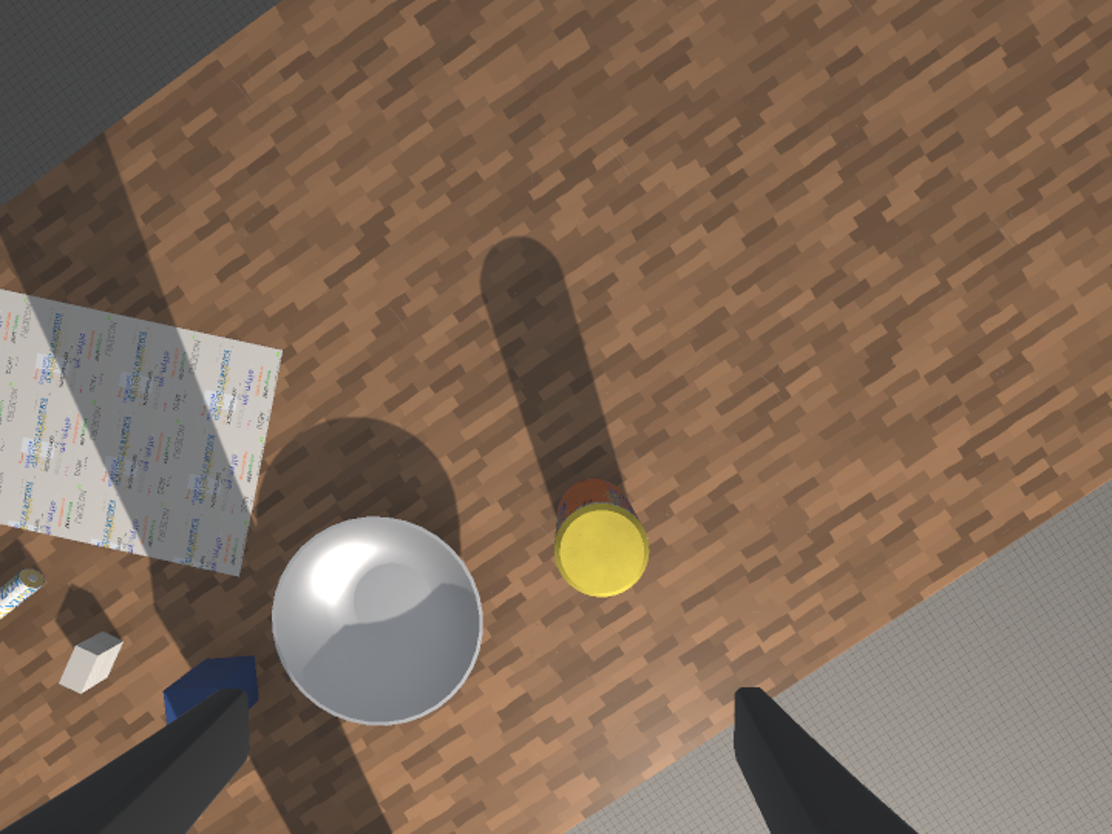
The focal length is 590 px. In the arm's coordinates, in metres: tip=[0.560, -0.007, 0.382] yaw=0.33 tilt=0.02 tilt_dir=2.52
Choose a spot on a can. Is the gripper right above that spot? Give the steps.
Can: at (600, 539)
Going straight down, the gripper lands at: (548, 472)
Gap right in the image ≈ 0.039 m
Gap up in the image ≈ -0.030 m
Image right, in the arm's axes = (cos(yaw), sin(yaw)) = (cos(0.33), sin(0.33)) = (0.946, 0.324)
Image up, in the arm's axes = (-sin(yaw), cos(yaw)) = (-0.324, 0.946)
Move = gap right × image right + gap up × image up = 0.039 × (0.946, 0.324) + (-0.030) × (-0.324, 0.946) = (0.047, -0.016) m
Goal = tip + move = (0.560, -0.007) + (0.047, -0.016) = (0.607, -0.023) m
Length of the move = √(0.047² + (-0.016)²) = 0.050 m
Lined up (within 0.02 m)? 0.050 ≥ 0.02, so no
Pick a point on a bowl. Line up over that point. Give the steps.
Bowl: at (377, 621)
Going straight down, the gripper lands at: (548, 472)
Gap right in the image ≈ -0.155 m
Gap up in the image ≈ -0.135 m
Image right, in the arm's axes = (cos(yaw), sin(yaw)) = (cos(0.33), sin(0.33)) = (0.946, 0.324)
Image up, in the arm's axes = (-sin(yaw), cos(yaw)) = (-0.324, 0.946)
Move = gap right × image right + gap up × image up = -0.155 × (0.946, 0.324) + (-0.135) × (-0.324, 0.946) = (-0.103, -0.178) m
Goal = tip + move = (0.560, -0.007) + (-0.103, -0.178) = (0.457, -0.185) m
Length of the move = √((-0.103)² + (-0.178)²) = 0.206 m
Already lined up (within 0.02 m)? 0.206 ≥ 0.02, so no
